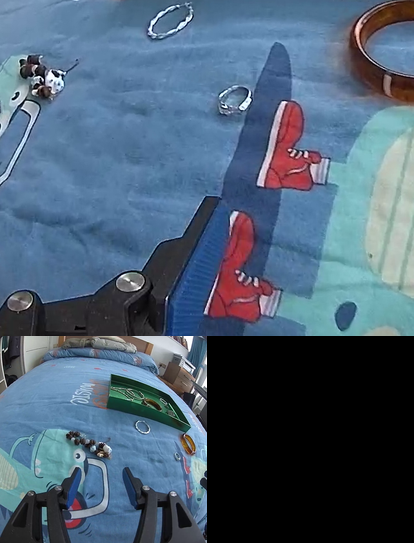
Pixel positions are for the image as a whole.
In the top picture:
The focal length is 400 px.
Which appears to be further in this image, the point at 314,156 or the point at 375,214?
the point at 314,156

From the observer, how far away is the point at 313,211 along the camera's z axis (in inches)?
6.48

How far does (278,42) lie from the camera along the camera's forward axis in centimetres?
22.7

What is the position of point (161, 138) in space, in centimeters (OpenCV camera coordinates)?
(-2.6, -1.6, 22.2)

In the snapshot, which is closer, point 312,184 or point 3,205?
point 312,184

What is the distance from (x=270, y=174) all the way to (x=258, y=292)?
0.182ft

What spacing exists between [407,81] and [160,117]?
0.454 ft

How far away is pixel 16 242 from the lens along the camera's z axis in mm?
232

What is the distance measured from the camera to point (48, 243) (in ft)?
0.715

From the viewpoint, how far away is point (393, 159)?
0.160 metres

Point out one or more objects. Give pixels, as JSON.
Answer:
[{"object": "small silver ring", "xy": [234, 102]}, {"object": "twisted silver bangle", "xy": [170, 22]}, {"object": "brown-and-white bead bracelet", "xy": [43, 77]}]

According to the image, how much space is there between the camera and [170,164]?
20.9 cm

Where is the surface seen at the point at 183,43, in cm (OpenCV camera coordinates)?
(-1.9, -8.4, 26.6)

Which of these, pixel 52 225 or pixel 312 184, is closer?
pixel 312 184

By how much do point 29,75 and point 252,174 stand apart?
0.252 m

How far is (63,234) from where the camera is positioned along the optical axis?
0.216m

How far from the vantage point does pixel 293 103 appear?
0.648 ft

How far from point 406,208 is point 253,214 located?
0.066 m
